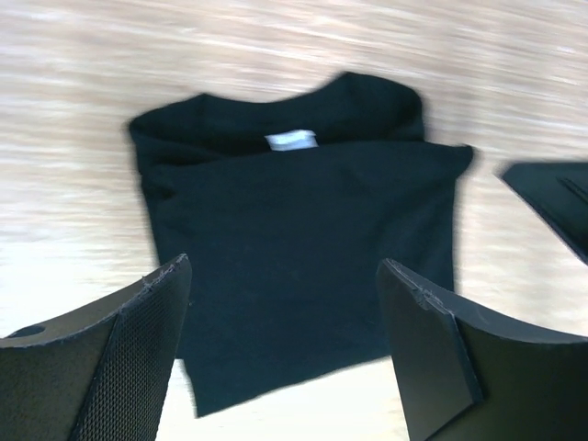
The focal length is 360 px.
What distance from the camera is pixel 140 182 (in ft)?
0.946

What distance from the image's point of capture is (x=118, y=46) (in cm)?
27.4

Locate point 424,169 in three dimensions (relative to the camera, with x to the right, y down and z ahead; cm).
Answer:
(11.5, -4.7, 31.9)

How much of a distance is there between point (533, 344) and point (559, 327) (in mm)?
493

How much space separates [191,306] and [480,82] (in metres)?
0.359

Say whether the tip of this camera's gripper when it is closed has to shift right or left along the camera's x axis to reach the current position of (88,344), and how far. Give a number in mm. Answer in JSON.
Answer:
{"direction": "left", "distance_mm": 39}

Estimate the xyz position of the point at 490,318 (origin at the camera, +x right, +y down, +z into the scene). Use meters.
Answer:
(0.048, 0.023, 0.087)

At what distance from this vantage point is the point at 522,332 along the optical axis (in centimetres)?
7.5

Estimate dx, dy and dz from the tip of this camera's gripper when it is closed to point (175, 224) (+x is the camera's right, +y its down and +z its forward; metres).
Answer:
(-0.095, -0.017, 0.146)

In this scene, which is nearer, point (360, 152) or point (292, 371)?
point (360, 152)

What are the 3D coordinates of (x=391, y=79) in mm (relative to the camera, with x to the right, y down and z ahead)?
(92, -136, 341)

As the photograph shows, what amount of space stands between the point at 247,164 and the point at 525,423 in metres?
0.260

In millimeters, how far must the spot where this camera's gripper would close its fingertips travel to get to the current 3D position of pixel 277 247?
170

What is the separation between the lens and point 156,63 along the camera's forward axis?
0.284 metres

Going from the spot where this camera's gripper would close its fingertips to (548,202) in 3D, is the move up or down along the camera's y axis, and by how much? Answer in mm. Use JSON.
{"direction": "up", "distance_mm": 30}

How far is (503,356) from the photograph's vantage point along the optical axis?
67 mm

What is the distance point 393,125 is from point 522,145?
6.75 inches

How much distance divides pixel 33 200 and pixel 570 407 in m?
0.328

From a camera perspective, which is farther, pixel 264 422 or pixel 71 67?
pixel 264 422

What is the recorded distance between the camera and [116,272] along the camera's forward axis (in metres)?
0.295

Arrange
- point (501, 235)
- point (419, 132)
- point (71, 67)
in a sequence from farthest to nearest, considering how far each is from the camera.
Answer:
point (501, 235) > point (419, 132) > point (71, 67)

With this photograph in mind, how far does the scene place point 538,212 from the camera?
219mm

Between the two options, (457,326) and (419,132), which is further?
(419,132)

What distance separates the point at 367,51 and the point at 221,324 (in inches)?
10.96

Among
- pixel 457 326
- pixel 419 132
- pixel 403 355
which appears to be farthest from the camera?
pixel 419 132

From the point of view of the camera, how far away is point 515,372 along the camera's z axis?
6.3 centimetres

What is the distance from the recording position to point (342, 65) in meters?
0.326
